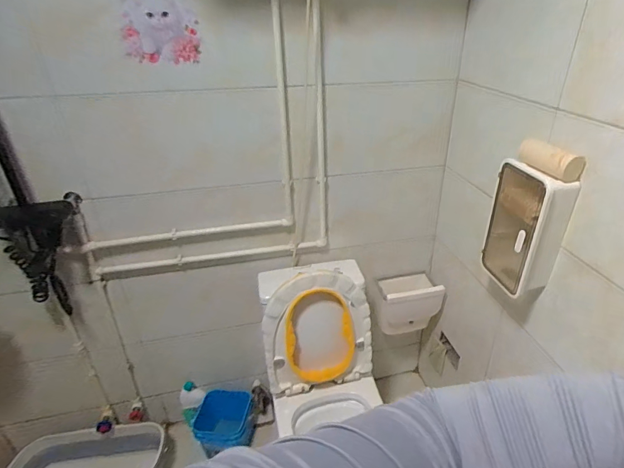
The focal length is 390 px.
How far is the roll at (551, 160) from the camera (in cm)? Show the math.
Edge pixels: (519, 148), (582, 172)
Physical size ≈ 16.0 cm
Size in pixels = sqrt((582 - 519)^2 + (172 - 148)^2) = 67 px
Distance from the camera = focal length * physical size / size in pixels = 390 * 16.0 / 67 = 93.1 cm
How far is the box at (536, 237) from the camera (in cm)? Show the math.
Edge pixels: (547, 174), (507, 295)
Physical size ≈ 32.6 cm
Size in pixels = sqrt((547 - 507)^2 + (295 - 174)^2) = 127 px
Distance from the camera = focal length * physical size / size in pixels = 390 * 32.6 / 127 = 100.1 cm
